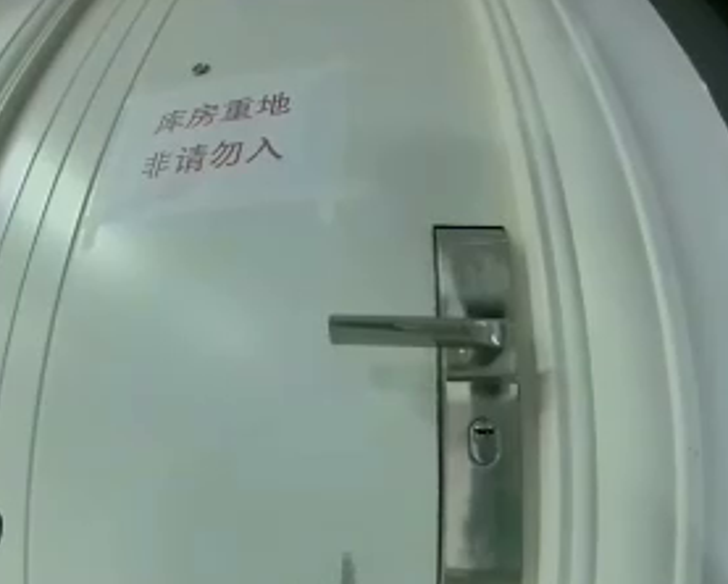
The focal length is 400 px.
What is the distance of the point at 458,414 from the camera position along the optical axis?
0.318 m

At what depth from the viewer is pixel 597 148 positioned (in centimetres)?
38.5

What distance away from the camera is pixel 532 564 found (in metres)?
0.256

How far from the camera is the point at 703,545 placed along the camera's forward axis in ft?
0.677

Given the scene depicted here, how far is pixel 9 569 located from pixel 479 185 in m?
0.677

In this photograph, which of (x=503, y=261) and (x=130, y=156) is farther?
(x=130, y=156)

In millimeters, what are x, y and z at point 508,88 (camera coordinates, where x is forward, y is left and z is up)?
(462, -169, 250)

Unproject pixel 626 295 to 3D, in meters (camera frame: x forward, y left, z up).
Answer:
(0.312, -0.226, 0.006)

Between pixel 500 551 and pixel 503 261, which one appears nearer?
pixel 500 551

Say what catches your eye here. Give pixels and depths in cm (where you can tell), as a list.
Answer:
- lever handle [411, 335]: 28.8 cm
- steel lock plate [477, 416]: 31.5 cm
- key [345, 577]

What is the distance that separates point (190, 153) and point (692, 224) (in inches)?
22.84

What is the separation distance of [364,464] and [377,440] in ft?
0.077

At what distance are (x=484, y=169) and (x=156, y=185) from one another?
386 millimetres

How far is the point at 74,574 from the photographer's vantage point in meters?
0.275

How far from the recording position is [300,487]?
305mm

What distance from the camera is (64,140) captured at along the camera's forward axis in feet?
1.800

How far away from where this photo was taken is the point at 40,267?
44.1 cm

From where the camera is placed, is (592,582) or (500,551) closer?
(592,582)
